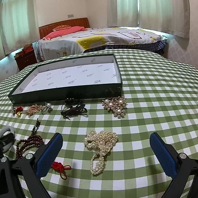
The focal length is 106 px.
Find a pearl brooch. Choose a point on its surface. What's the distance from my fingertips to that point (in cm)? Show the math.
Where the fingertips would meet: at (107, 133), depth ≈ 12.9 cm
Pearl brooch: at (115, 105), depth ≈ 19.7 cm
Ahead = object depth - fingertip depth = 19.7 - 12.9 = 6.8 cm
Right of the fingertips ≈ 1.6 cm
Down from the fingertips ≈ -3.5 cm
Total distance = sqrt(ahead^2 + right^2 + down^2) = sqrt(6.8^2 + 1.6^2 + (-3.5)^2) = 7.8 cm
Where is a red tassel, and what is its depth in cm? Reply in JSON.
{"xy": [60, 167], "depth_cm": 11.7}
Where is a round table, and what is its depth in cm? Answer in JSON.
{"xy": [175, 105], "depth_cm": 20.1}
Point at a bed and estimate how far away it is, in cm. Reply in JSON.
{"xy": [99, 38], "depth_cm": 64.8}
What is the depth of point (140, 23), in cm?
135.4
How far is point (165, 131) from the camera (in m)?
0.16
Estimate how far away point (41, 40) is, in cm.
165.3
